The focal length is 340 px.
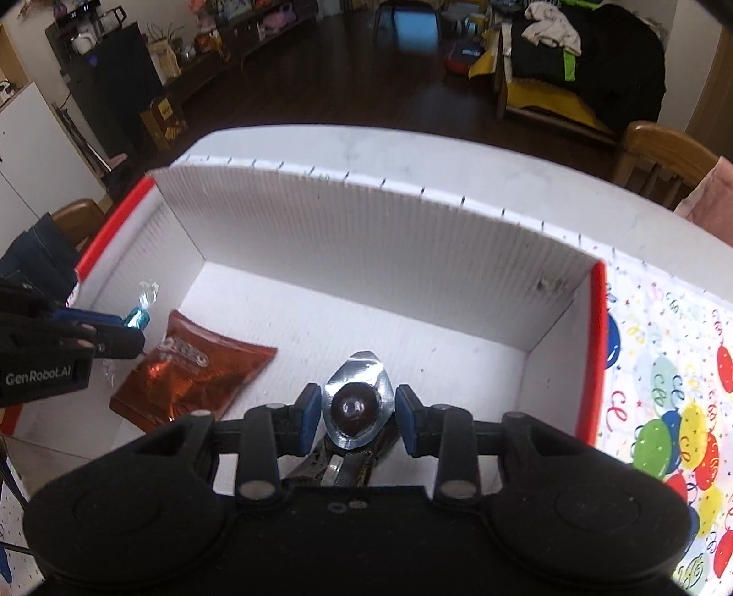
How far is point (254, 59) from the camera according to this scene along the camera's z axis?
2349 mm

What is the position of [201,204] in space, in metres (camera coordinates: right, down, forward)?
(-0.109, -0.075, 0.210)

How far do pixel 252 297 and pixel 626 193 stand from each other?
0.409m

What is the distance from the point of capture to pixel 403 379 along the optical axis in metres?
0.218

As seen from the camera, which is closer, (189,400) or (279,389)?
(189,400)

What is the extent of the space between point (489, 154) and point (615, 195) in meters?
0.153

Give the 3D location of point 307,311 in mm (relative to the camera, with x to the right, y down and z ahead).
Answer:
(-38, -1, 248)

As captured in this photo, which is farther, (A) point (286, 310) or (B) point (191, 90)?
(B) point (191, 90)

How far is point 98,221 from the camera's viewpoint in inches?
15.87

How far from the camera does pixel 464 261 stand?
6.66 inches

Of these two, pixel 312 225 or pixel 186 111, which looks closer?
pixel 312 225

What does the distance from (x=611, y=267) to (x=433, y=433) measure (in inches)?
10.23

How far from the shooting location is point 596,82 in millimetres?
987

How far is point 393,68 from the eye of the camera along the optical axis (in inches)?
75.95

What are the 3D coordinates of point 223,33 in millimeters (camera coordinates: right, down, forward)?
(-1095, -2234, 1885)

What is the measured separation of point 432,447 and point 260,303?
0.632 ft

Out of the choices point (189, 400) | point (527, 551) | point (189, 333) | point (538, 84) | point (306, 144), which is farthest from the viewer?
point (538, 84)

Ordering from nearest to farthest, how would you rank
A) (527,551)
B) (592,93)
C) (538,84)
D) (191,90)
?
(527,551), (592,93), (538,84), (191,90)

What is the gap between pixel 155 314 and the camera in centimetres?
23.6

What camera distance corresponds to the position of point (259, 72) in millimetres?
2156

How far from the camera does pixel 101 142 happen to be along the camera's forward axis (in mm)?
1539

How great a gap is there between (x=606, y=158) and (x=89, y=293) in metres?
2.048

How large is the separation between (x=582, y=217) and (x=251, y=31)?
127.46 inches
